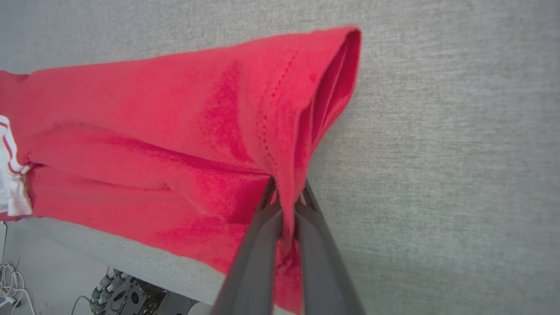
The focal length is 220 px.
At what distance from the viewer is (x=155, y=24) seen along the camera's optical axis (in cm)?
15.1

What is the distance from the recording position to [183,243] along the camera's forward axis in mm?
141

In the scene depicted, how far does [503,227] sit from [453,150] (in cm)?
3.8

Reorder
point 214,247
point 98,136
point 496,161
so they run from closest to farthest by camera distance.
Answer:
point 496,161, point 214,247, point 98,136

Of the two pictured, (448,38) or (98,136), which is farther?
(98,136)

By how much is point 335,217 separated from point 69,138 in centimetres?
21.8

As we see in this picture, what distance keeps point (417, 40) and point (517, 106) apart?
0.049 metres

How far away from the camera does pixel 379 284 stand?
0.106 meters

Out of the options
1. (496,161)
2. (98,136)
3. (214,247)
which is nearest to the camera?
(496,161)

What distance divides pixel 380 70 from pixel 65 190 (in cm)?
25.8

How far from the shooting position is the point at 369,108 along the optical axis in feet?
0.337

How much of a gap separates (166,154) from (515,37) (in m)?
0.185

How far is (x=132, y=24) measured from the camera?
16.1cm

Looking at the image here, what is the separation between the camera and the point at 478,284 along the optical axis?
0.090 metres

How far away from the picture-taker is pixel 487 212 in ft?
0.288

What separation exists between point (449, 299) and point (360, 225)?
5.1cm

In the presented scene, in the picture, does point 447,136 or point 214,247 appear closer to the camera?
point 447,136

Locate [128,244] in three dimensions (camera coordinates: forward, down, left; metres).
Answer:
(0.182, 0.077, 0.130)

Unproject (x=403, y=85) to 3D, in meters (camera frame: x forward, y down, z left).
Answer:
(0.097, -0.032, -0.057)

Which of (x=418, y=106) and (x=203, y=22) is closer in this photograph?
(x=418, y=106)

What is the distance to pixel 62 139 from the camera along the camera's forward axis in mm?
176

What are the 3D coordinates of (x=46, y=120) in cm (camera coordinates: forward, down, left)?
(17.7, -3.1, 20.3)

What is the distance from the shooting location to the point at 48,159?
0.604ft
